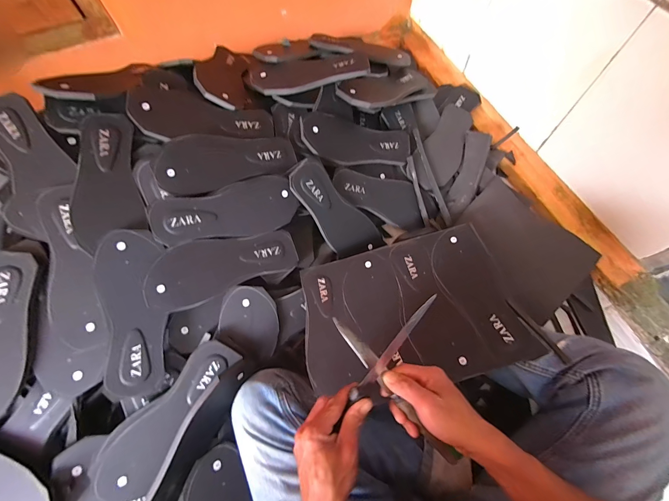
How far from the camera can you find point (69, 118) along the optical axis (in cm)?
48.3

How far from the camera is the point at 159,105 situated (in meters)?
0.53

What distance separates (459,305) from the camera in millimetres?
502

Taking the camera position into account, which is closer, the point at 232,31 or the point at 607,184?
the point at 607,184

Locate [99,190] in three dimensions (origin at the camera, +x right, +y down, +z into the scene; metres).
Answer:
(-0.375, -0.097, 0.473)

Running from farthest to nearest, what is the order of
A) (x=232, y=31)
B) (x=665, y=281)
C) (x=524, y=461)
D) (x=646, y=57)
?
(x=232, y=31) → (x=665, y=281) → (x=646, y=57) → (x=524, y=461)

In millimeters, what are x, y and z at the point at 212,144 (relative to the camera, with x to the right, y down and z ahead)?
(-217, -189, 527)

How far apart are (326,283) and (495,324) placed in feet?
0.95

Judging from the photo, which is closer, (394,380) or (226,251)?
(394,380)

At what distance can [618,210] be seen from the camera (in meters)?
0.56

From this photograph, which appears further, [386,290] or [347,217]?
[347,217]

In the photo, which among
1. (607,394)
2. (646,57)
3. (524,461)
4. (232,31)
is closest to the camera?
(524,461)

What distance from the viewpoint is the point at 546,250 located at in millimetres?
612

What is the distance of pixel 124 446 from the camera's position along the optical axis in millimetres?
432

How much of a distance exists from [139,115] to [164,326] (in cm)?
35.9

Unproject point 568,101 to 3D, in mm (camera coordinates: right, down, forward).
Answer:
(460, -294, 580)

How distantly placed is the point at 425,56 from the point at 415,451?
0.99 metres

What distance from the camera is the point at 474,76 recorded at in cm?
76.1

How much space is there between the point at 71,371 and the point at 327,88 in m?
0.68

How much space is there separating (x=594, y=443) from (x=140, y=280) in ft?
2.18

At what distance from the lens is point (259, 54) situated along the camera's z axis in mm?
646

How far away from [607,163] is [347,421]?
648mm

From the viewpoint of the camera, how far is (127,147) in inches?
19.80
